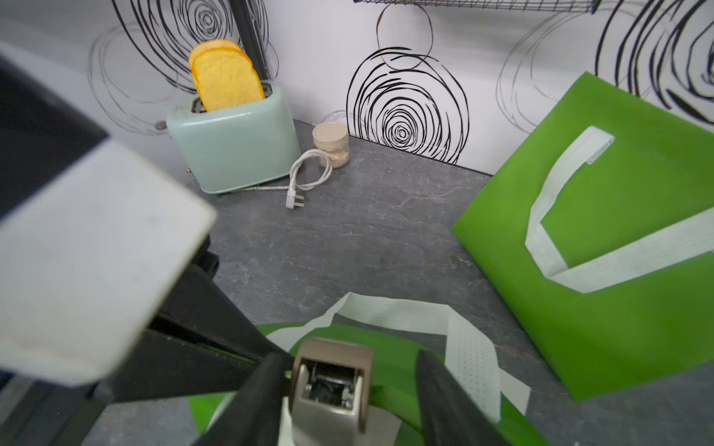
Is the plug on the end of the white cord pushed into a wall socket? No, the plug is lying loose on the countertop.
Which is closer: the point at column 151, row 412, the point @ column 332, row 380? The point @ column 332, row 380 is nearer.
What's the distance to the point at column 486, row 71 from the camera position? 46.0cm from the camera.
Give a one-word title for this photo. Countertop
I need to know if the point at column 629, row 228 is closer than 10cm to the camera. No
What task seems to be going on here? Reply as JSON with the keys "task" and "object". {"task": "handling a bag with a gripper", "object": "green bag with white handles"}
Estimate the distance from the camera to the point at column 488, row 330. The camera is 34.2cm from the point at column 488, row 330.
